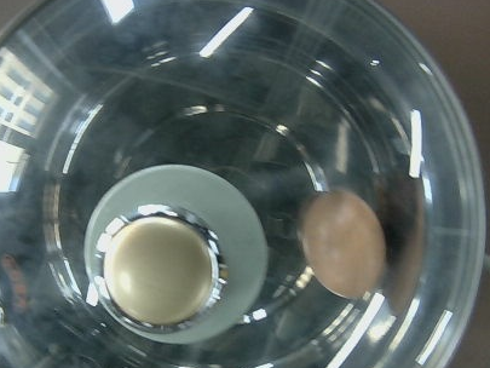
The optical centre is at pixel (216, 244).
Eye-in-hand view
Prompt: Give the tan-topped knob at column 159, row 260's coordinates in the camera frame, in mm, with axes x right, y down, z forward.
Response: -19, 5, 186

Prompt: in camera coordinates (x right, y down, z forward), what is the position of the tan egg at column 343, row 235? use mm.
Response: 65, -5, 287

